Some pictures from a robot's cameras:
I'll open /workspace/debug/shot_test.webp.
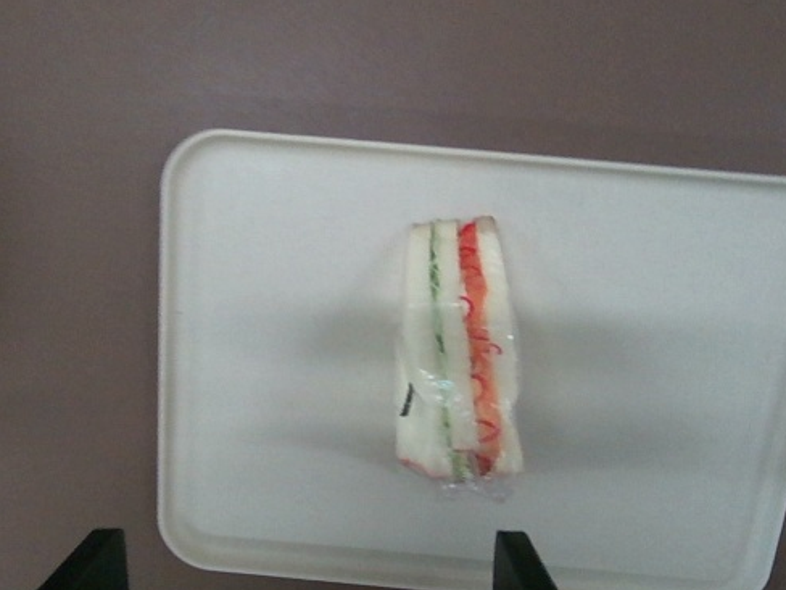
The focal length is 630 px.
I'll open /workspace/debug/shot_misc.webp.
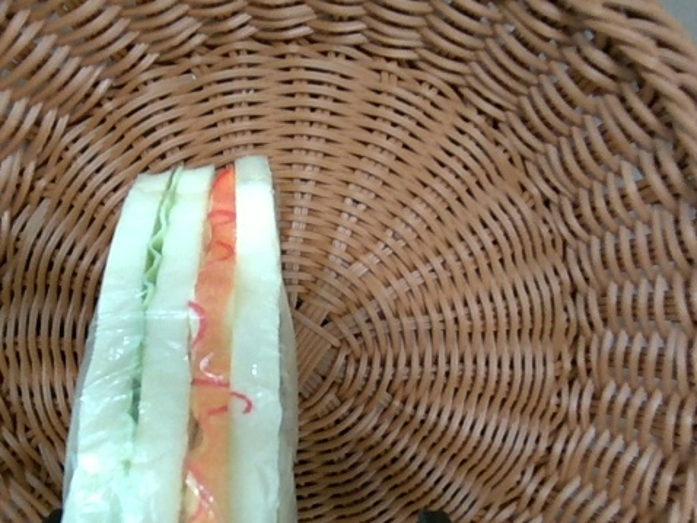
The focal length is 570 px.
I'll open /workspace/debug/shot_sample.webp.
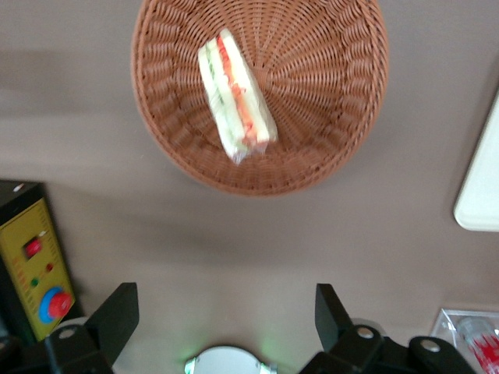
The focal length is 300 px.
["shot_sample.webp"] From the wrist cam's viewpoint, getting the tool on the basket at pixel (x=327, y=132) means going up.
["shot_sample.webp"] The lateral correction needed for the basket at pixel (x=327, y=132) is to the right.
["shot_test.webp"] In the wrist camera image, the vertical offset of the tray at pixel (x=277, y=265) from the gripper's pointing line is 6 centimeters up.
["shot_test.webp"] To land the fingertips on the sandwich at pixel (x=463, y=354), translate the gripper 7 centimeters right, 2 centimeters up and 16 centimeters forward.
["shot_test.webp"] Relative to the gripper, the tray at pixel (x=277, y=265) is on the left.
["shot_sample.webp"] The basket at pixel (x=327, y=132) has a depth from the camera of 40 centimeters.
